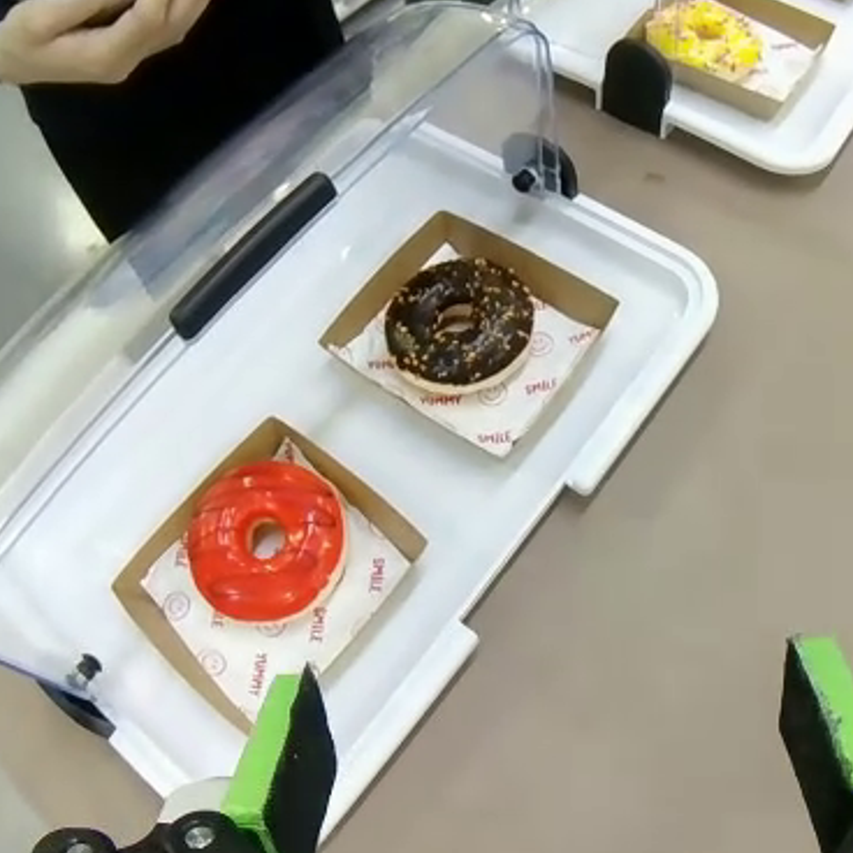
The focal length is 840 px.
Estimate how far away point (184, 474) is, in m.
0.500
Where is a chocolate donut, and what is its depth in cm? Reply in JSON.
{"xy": [460, 323], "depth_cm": 51.4}
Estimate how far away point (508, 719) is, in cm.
43.7
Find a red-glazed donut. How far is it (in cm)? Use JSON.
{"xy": [281, 497], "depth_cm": 45.0}
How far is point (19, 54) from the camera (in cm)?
39.4
